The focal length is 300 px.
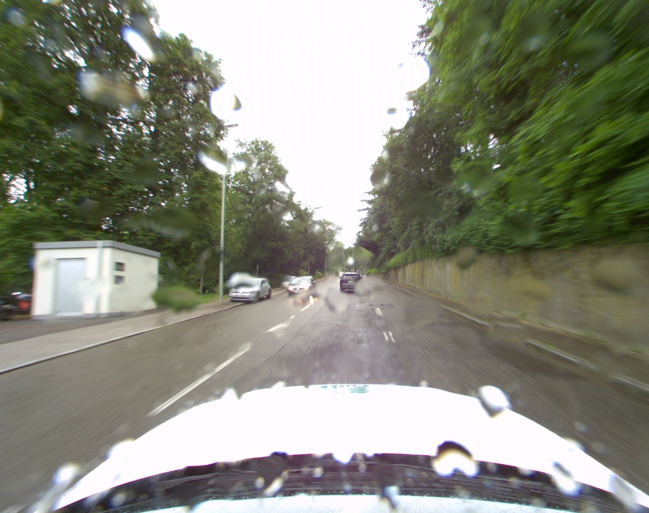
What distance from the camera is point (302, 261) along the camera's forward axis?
50546mm

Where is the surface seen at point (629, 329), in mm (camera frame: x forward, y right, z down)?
(4934, 5405, 1280)

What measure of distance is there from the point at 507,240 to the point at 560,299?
2371 mm

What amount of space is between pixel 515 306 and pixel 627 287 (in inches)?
159

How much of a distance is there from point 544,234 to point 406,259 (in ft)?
76.2

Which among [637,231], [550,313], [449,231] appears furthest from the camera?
[449,231]

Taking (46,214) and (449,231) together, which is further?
(46,214)

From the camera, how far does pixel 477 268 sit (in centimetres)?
1202

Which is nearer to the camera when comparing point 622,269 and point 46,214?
point 622,269

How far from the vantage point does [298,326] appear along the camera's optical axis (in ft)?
27.9

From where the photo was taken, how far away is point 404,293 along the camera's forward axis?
21.1 m

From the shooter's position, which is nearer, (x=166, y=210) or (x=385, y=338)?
(x=385, y=338)

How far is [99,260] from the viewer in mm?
12460

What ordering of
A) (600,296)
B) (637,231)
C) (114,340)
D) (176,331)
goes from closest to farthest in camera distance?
(637,231) → (600,296) → (114,340) → (176,331)

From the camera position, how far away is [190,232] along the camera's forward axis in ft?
68.2

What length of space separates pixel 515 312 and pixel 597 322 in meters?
3.21

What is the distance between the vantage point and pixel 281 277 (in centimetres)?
3571

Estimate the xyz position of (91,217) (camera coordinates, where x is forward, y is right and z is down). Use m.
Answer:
(19.41, -14.27, -2.29)

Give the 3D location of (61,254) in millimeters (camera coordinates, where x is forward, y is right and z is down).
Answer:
(12692, -10543, -73)

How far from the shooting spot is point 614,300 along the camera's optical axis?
5276 millimetres

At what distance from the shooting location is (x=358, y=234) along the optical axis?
57899mm

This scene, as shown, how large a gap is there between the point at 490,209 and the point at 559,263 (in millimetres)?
3244

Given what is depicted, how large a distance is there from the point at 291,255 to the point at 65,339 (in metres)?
26.2
